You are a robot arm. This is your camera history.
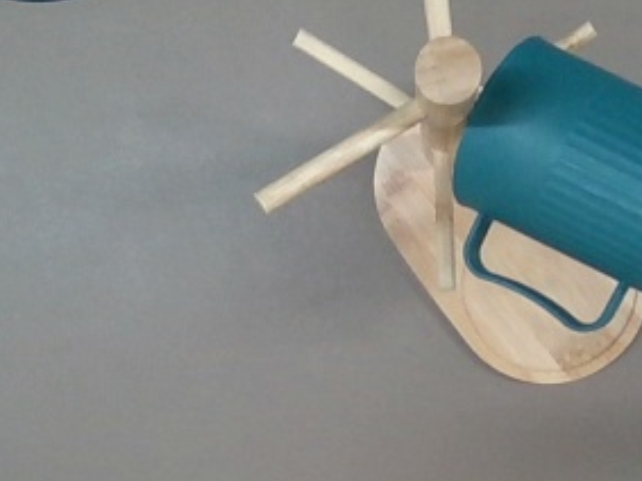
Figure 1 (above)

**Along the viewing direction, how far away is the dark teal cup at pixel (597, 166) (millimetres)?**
344 millimeters

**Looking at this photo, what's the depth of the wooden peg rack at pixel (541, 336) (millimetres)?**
591 millimeters

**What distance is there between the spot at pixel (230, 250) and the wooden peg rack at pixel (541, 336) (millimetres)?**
222 millimeters

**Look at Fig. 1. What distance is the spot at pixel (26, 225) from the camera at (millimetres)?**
638 millimeters

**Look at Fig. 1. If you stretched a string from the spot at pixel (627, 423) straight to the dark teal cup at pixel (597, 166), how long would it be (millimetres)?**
308 millimeters

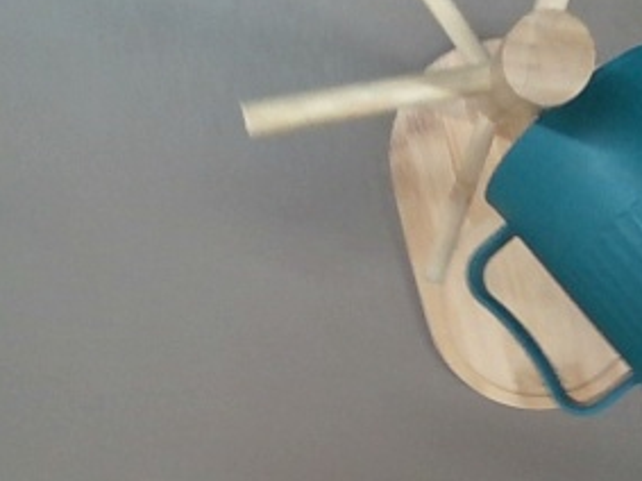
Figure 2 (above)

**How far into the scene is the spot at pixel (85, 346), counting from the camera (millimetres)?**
557 millimeters

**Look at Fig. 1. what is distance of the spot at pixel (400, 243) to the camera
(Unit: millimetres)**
603 millimeters

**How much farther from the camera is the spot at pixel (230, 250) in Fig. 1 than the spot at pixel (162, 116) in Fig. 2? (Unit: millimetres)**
86 millimeters

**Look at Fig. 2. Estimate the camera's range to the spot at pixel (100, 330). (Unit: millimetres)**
555 millimeters

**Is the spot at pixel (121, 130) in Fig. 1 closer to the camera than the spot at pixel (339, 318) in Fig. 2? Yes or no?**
no

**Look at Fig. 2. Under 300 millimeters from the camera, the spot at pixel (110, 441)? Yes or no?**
no

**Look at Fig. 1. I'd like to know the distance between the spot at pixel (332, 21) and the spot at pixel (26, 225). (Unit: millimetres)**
253 millimeters

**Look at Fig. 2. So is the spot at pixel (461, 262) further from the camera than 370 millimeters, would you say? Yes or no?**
yes

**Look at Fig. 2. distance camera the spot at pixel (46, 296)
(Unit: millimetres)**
556 millimeters

